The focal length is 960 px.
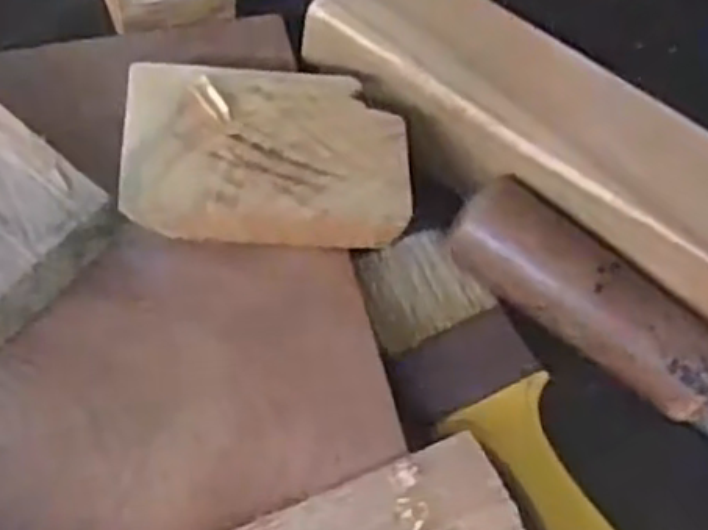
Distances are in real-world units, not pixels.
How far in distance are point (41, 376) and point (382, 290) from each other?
4.60 inches

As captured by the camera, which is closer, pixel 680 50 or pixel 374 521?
pixel 374 521

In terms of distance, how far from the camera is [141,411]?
0.288m

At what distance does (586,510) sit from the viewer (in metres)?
0.306

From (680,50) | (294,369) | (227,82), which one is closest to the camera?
(294,369)

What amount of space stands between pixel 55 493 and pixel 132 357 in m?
0.049

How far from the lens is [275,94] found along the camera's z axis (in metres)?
0.335

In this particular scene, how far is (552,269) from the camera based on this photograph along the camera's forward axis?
0.323 metres

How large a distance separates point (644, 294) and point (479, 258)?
53 mm

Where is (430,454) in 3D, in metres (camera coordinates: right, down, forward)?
(0.023, 0.057, 0.288)

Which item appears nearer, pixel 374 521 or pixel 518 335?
pixel 374 521

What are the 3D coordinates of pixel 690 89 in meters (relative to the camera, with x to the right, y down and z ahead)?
(0.145, -0.075, 0.447)

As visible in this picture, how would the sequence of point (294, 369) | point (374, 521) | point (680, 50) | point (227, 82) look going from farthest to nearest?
point (680, 50) > point (227, 82) > point (294, 369) > point (374, 521)

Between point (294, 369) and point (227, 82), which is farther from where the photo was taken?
point (227, 82)

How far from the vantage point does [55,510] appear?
27.0cm

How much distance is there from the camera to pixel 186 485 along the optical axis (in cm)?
27.9

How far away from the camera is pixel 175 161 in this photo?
31.4cm

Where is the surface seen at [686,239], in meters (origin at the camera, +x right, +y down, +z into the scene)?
(0.102, -0.007, 0.314)

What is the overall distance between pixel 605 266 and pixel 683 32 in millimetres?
170

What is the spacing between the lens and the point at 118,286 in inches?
12.24

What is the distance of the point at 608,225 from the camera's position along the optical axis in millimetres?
326

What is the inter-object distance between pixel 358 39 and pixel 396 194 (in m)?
0.062

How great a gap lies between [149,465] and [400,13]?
181mm
